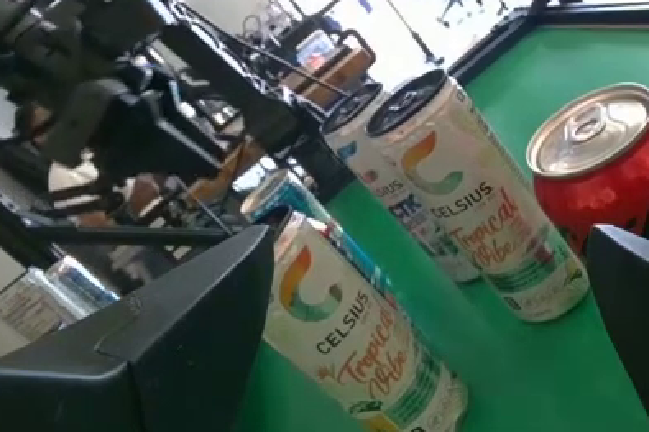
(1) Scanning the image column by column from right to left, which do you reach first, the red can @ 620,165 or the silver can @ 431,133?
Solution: The red can.
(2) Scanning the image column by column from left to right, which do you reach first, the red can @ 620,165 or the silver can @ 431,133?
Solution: The silver can.
